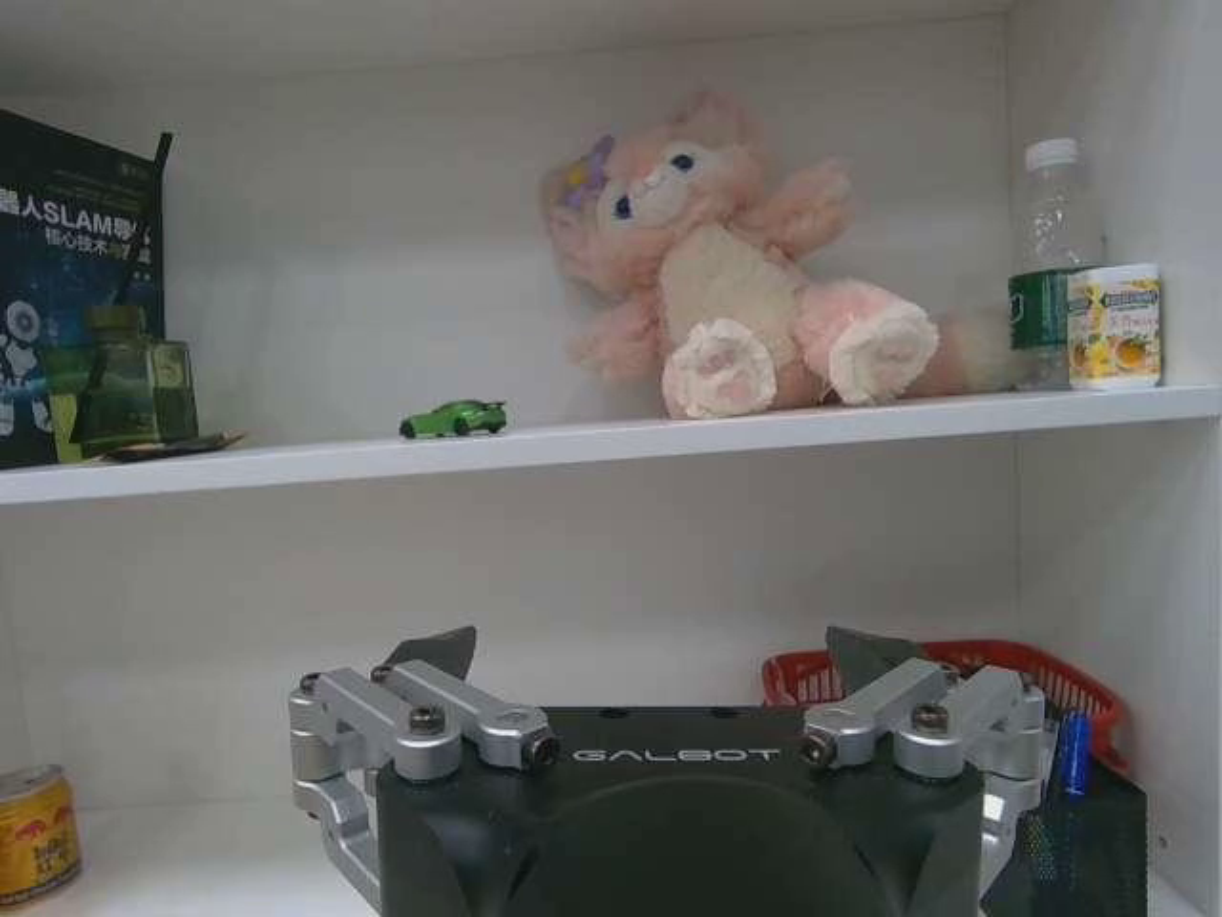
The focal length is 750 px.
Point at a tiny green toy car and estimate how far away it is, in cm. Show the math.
Position in the image: (453, 419)
Opposite edges: (401, 423), (507, 414)
Span in the image = sqrt((507 - 401)**2 + (423 - 414)**2) = 106 px
Real span ~ 7.9 cm
Distance from the camera = focal length * real span / span in the image = 750 * 7.9 / 106 = 55.9 cm
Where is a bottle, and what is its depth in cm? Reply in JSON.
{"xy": [1051, 251], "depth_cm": 53.4}
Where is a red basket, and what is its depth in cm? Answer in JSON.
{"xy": [986, 652], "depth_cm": 68.6}
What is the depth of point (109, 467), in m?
0.461
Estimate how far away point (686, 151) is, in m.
0.576
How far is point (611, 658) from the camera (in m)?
0.710
